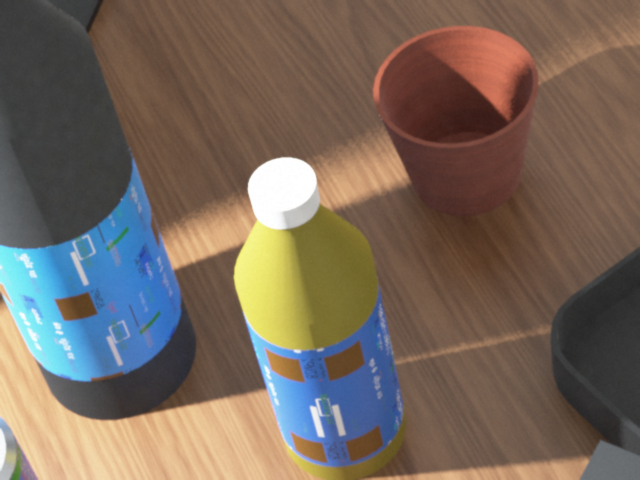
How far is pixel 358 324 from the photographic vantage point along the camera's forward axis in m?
0.803

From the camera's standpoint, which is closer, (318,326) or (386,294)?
(318,326)

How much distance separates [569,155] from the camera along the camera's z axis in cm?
101.0

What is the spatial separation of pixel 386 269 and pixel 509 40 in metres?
0.147

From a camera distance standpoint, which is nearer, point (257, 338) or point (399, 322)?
point (257, 338)

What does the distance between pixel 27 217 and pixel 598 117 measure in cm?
38.1

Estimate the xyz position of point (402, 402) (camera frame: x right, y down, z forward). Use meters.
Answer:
(0.043, 0.085, 0.900)

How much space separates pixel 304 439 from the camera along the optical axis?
2.860 feet

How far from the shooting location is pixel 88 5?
1.137m

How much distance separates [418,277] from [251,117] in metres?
0.168

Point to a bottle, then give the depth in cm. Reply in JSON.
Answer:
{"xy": [319, 328], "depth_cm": 79.0}

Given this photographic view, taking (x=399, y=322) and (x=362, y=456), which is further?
(x=399, y=322)

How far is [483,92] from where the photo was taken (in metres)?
1.004

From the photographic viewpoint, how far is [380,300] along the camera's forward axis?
0.823 m

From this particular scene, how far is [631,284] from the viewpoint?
93.4cm

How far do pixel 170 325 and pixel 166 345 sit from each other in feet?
0.038

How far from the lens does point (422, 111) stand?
1008mm

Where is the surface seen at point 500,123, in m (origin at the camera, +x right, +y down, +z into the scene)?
(0.106, -0.069, 1.011)
